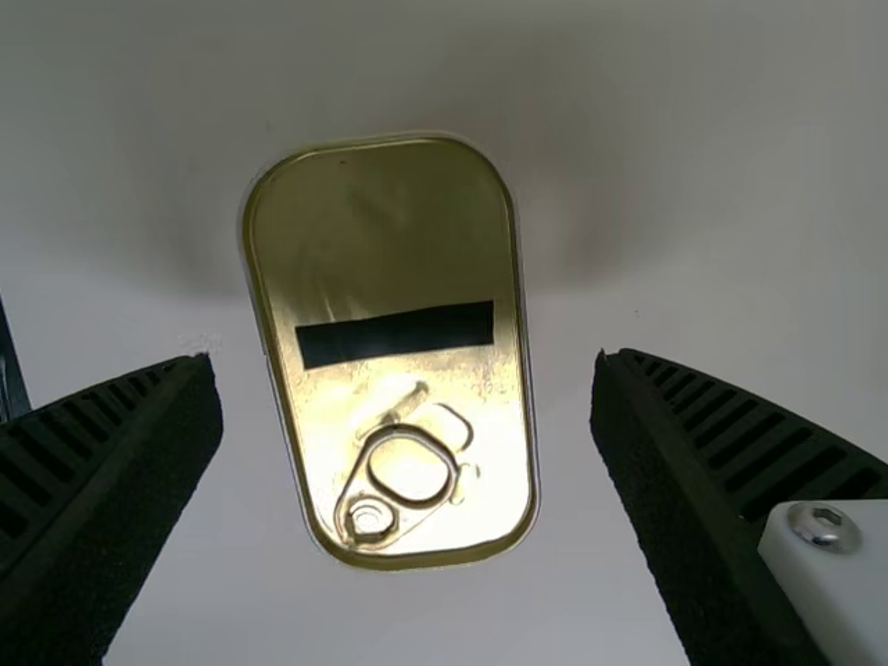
In this image, is the tin at pixel (396, 250) narrower than 100 mm?
A) No
B) Yes
B)
Need depth of the tin at pixel (396, 250) from the camera.
A) 114 mm
B) 202 mm
A)
The tin at pixel (396, 250) — how long is it?
A) 100 mm
B) 52 mm
C) 14 mm
D) 27 mm
A)
